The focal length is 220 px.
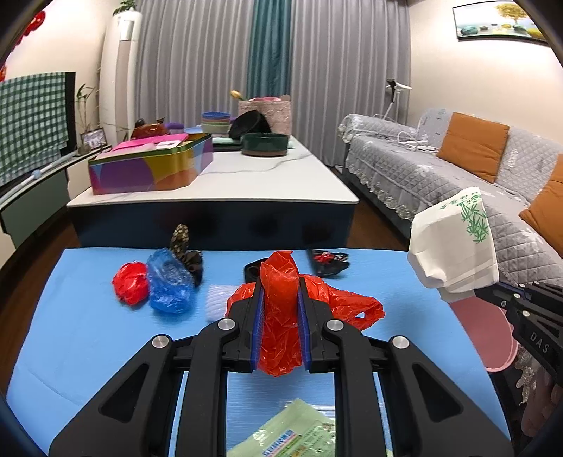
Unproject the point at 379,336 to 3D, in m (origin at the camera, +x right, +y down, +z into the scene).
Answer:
(0.122, 0.135, 0.228)

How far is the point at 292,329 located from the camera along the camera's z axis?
0.368 ft

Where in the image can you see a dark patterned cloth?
[185,246]

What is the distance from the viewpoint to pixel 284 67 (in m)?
1.600

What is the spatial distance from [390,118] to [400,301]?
7.125 ft

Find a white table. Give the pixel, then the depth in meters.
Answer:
(246,182), 0.379 meters

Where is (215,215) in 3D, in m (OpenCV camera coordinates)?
(-0.104, -0.022, 0.328)

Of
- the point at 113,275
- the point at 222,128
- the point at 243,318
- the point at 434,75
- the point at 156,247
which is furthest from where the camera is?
the point at 434,75

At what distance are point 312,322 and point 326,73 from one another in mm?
2256

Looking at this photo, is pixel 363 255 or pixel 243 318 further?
pixel 363 255

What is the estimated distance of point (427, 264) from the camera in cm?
16.8

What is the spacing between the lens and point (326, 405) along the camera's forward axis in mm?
157

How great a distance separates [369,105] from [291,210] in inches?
85.75

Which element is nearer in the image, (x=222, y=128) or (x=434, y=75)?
(x=222, y=128)

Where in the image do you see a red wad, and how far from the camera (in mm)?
[130,283], 238 mm

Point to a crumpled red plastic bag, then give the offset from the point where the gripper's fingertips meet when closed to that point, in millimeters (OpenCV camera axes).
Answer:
[281, 316], offset (0, 12, -21)

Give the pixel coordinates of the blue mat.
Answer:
(87,334)

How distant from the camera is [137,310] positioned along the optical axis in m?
0.234

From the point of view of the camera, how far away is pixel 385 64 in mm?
1600

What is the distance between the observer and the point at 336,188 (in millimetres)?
386

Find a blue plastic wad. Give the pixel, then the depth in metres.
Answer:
(168, 281), 0.237 metres

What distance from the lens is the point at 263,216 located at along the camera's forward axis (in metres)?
0.335

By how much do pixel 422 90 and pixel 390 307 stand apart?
2304 millimetres
